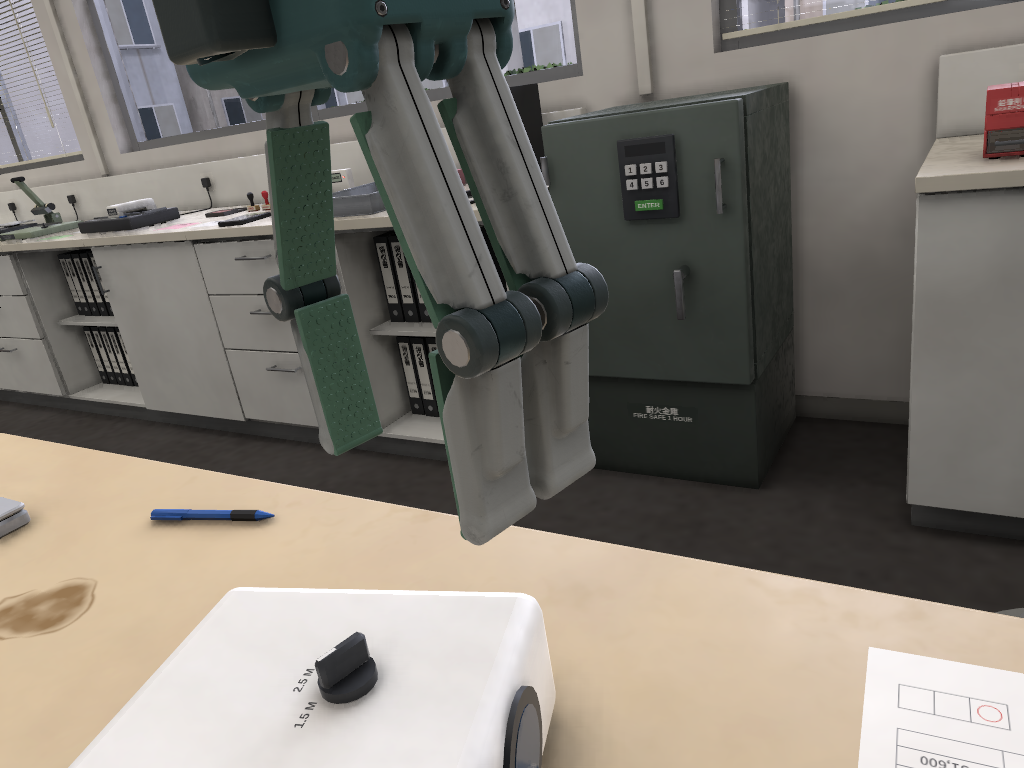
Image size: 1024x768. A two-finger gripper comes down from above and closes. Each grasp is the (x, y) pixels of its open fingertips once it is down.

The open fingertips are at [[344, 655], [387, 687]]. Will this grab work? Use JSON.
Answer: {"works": true}

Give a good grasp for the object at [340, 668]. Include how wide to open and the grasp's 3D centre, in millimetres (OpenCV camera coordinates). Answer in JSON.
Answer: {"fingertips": [[300, 716], [396, 644]], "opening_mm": 56, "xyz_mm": [-76, 140, 361]}

